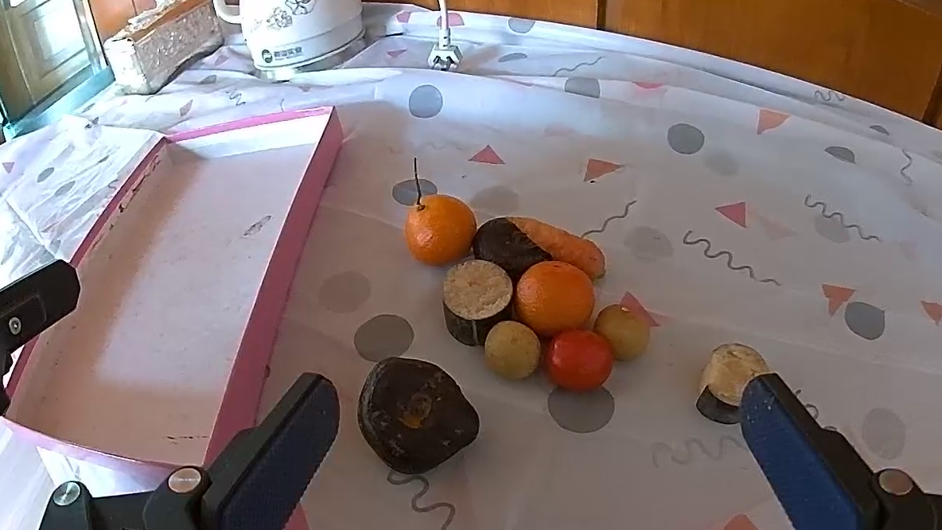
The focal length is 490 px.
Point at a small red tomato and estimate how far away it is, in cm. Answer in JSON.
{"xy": [578, 359], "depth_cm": 21.2}
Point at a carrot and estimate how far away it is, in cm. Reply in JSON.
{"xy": [569, 247], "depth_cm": 25.8}
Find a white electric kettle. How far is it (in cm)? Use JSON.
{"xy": [299, 7], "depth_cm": 44.8}
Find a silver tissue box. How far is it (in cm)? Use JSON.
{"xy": [161, 40], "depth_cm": 51.1}
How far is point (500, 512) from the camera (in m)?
0.17
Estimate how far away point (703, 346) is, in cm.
24.2
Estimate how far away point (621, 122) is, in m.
0.39
